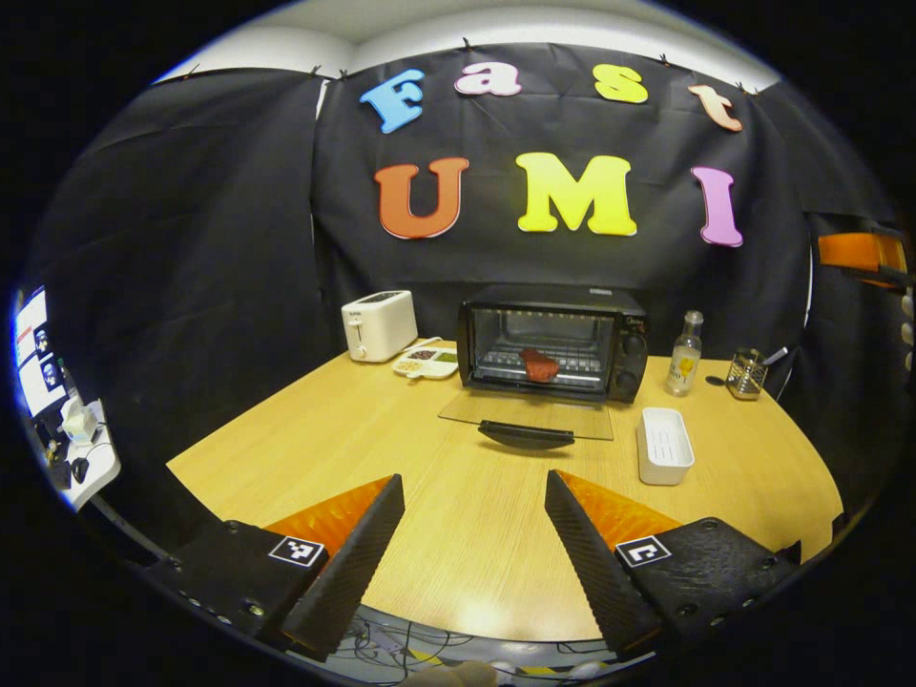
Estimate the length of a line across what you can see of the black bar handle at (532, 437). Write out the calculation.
Actual size: about 13.7 cm
Edge pixels: (478, 430), (572, 443)
Size in the image = sqrt((572 - 478)^2 + (443 - 430)^2) = 95 px
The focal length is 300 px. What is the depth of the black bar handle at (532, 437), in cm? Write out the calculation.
Distance from the camera = focal length * actual size / size in the image = 300 * 13.7 / 95 = 43.3 cm
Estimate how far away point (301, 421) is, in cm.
48.5
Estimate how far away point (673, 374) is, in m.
0.53
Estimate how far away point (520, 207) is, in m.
0.78
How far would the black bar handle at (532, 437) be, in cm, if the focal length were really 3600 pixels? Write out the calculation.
Distance from the camera = focal length * actual size / size in the image = 3600 * 13.7 / 95 = 519.2 cm
